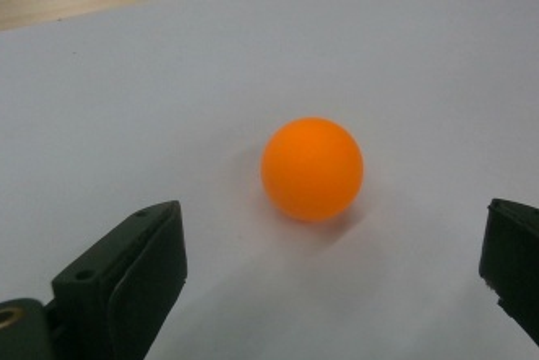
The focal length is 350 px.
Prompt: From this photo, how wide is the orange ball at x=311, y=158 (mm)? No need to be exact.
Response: 37 mm.

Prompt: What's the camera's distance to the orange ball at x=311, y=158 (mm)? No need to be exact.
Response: 123 mm.

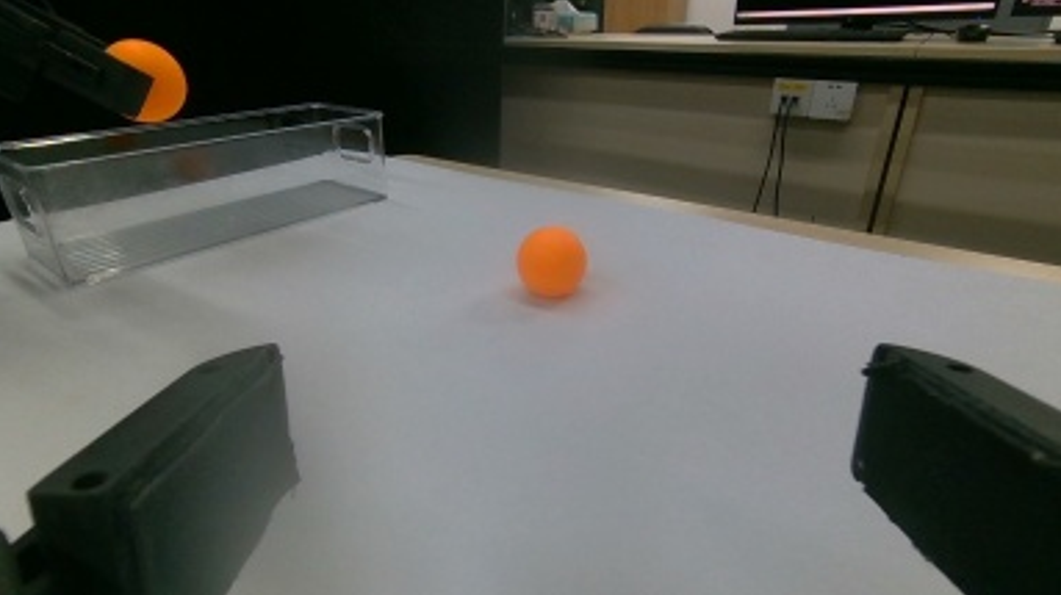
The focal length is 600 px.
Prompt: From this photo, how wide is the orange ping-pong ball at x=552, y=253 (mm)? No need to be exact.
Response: 38 mm.

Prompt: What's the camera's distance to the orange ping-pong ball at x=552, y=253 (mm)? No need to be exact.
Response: 326 mm.

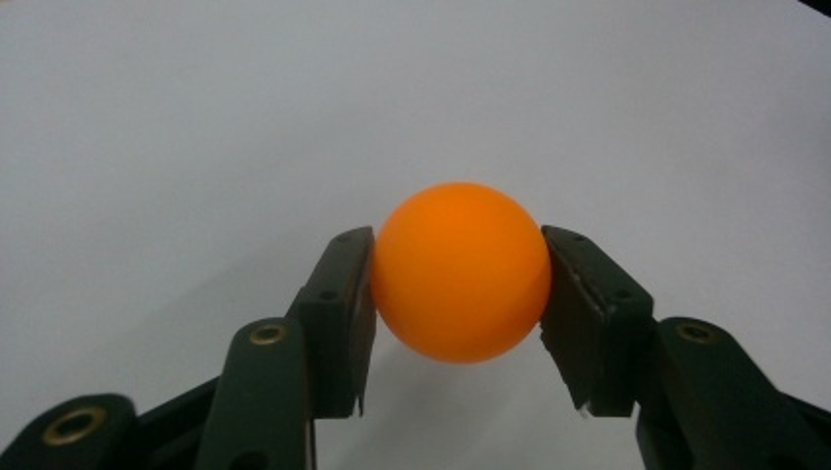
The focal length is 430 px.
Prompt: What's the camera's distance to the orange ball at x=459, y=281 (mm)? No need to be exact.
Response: 69 mm.

